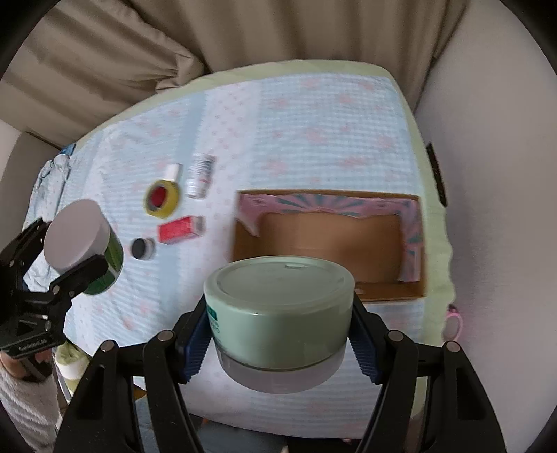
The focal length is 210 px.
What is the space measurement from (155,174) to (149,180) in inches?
1.09

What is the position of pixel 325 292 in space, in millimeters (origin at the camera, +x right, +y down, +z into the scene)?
(19, 22, 82)

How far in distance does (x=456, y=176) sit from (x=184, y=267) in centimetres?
79.5

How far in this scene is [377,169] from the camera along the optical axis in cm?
40.9

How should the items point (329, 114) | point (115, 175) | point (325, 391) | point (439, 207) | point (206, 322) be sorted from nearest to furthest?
point (206, 322)
point (325, 391)
point (439, 207)
point (329, 114)
point (115, 175)

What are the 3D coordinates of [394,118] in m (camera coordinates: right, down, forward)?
(0.293, -0.300, 0.422)

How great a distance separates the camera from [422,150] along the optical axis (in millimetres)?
420

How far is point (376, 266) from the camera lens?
38.0 centimetres

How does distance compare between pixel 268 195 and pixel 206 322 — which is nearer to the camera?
pixel 206 322

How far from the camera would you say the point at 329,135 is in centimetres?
44.8

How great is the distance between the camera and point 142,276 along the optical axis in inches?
18.86

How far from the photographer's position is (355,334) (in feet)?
0.296

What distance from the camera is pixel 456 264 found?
482 millimetres

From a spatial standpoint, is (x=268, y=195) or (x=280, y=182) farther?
(x=280, y=182)

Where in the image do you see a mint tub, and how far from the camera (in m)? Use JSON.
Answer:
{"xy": [278, 307], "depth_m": 0.072}

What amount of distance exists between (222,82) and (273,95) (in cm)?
20.7

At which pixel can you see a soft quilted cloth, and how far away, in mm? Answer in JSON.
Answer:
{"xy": [313, 132], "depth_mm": 457}

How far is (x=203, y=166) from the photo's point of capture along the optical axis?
18.21 inches

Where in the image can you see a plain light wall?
[494, 174]

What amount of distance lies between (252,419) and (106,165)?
953 mm

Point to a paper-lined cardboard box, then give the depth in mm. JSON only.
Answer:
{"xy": [334, 240], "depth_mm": 407}
